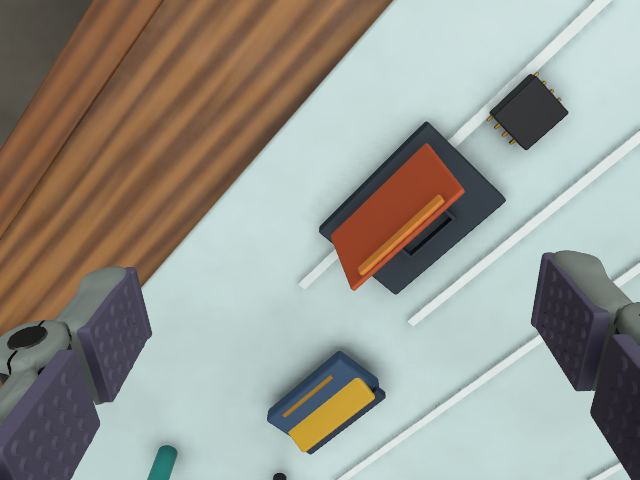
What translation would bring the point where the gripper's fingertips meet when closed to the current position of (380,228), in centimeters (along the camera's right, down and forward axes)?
(5.2, -2.5, 33.3)

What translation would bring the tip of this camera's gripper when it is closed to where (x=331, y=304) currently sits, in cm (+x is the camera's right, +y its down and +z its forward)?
(0.9, 6.2, 46.5)

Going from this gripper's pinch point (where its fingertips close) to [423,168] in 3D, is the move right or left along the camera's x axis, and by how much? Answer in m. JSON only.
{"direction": "right", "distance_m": 0.090}

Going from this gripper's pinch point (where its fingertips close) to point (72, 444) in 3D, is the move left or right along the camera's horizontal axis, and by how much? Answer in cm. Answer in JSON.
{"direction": "left", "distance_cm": 5.5}

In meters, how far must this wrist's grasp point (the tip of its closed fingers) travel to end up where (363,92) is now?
0.388

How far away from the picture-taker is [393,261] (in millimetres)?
558

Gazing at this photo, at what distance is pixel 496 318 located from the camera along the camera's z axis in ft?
1.991

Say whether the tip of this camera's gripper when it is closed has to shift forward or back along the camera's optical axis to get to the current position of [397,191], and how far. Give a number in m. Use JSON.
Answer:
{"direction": "forward", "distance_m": 0.337}

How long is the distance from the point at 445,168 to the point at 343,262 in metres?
0.130

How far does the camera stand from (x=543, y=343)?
622 millimetres

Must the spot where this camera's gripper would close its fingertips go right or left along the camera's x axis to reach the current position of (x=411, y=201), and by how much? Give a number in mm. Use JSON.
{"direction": "right", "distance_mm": 78}

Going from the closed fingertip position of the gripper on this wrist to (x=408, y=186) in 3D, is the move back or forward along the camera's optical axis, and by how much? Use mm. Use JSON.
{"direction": "forward", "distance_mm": 329}

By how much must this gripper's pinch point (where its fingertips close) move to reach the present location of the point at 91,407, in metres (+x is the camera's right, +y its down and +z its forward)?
(-0.055, 0.022, -0.028)

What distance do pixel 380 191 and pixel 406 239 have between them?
7.3 cm

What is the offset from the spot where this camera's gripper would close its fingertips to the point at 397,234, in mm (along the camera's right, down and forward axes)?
(63, -19, 305)

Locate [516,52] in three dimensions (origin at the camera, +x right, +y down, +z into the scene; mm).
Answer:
(183, -174, 471)

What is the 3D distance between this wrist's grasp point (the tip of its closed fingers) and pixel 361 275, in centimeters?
32.6

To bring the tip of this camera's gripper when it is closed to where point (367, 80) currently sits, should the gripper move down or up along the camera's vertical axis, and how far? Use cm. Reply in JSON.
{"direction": "up", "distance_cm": 16.7}

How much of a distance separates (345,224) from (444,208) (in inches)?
4.61

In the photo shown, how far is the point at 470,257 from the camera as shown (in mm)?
570
